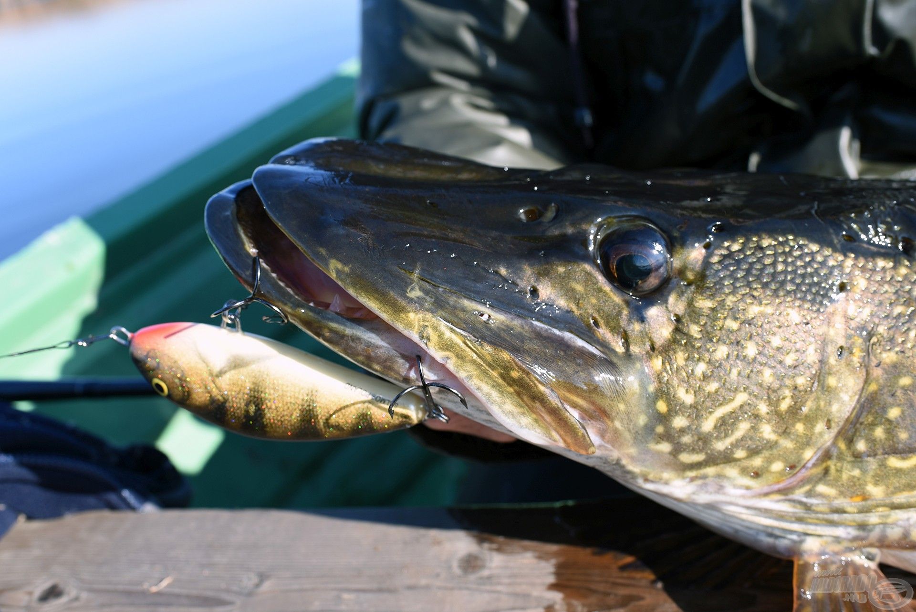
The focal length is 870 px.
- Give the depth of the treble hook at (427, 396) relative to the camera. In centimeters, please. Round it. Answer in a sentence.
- The treble hook at (427, 396) sits 25 centimeters from the camera.
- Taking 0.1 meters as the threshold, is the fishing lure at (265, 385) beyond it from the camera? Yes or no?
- Yes
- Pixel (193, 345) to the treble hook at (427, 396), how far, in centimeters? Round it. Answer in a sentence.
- A string stretched from pixel (193, 345) to the treble hook at (427, 396) would measure 7 centimeters.
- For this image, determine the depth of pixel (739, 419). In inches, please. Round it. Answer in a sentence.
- From the viewpoint of this photo, pixel (739, 419) is 10 inches away.
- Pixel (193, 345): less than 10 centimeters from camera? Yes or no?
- No
